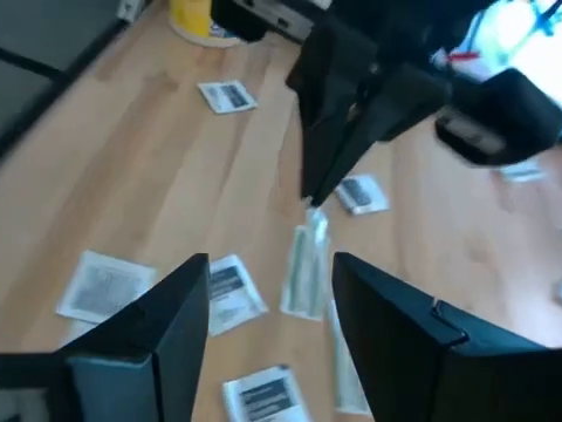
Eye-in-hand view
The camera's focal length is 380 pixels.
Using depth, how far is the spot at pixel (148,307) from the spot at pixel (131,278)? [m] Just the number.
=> 0.236
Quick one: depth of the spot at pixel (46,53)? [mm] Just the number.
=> 1498
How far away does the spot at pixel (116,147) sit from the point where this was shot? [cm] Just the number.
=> 35.3
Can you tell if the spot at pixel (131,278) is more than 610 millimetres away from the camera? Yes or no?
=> no
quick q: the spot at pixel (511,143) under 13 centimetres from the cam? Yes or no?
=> no
